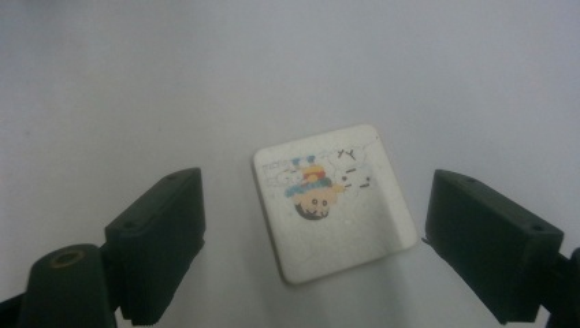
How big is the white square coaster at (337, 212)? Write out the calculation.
True size ≈ 5.8 cm
Edge pixels: (316, 136), (353, 265)
Size in the image = sqrt((353 - 316)^2 + (265 - 136)^2) = 134 px
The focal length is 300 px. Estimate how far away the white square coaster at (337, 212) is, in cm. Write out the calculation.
Depth = focal length * true size / size in the image = 300 * 5.8 / 134 = 13.0 cm
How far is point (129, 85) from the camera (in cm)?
14.1
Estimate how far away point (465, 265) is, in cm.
8.1
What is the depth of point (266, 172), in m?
0.13
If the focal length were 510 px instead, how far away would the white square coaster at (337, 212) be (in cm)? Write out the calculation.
Depth = focal length * true size / size in the image = 510 * 5.8 / 134 = 22.1 cm
